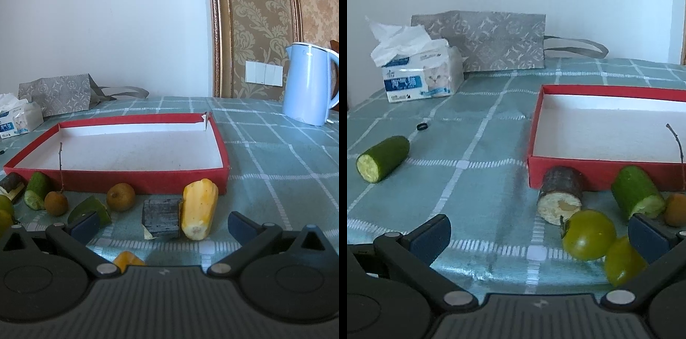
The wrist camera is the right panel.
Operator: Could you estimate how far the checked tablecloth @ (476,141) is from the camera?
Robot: 12.6 inches
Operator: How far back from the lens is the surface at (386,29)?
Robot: 15.4 inches
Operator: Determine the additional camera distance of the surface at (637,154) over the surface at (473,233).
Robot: 2.7 inches
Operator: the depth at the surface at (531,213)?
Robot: 8.6 inches
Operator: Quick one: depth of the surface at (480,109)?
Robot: 15.5 inches
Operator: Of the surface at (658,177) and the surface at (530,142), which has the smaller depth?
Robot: the surface at (658,177)
